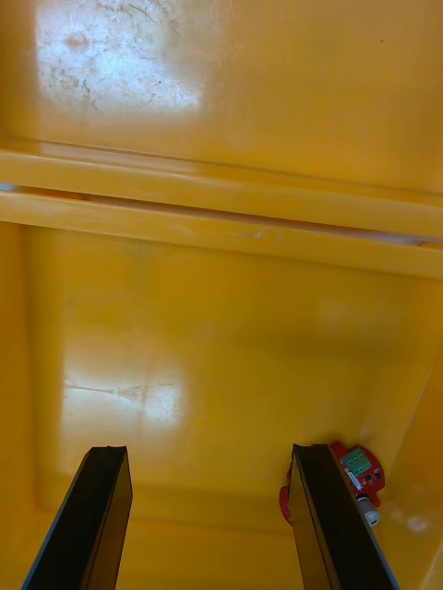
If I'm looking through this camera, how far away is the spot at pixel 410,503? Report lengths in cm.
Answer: 28.6 centimeters from the camera.
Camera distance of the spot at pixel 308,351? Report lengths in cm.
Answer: The camera is 26.6 centimeters from the spot at pixel 308,351.
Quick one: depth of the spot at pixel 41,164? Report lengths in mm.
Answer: It's roughly 167 millimeters from the lens.
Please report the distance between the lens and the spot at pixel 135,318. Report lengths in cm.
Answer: It's about 26.0 centimeters away.
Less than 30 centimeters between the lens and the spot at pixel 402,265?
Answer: Yes.
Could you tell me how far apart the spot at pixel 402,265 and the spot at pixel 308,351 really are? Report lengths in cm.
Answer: Around 10.9 centimeters, point to point.
